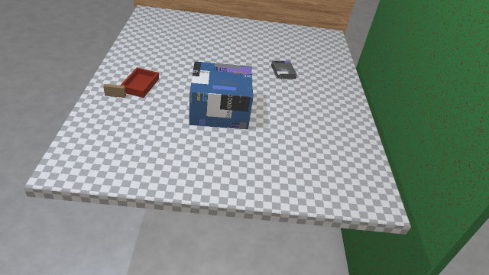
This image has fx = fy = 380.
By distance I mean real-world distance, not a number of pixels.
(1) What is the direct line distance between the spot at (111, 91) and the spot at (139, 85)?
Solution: 0.079 m
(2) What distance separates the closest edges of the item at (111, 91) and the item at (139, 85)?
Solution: 0.008 m
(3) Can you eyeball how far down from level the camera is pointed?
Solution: 41°
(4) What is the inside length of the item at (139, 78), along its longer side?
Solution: 0.084 m
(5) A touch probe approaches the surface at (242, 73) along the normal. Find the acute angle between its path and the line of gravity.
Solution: 0°
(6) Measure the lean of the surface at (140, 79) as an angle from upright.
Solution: 90°
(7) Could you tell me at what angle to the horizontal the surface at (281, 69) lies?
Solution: 1°
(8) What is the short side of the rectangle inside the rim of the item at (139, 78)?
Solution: 0.052 m
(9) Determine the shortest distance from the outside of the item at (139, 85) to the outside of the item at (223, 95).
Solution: 0.108 m
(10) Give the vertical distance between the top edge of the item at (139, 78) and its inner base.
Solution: 0.016 m
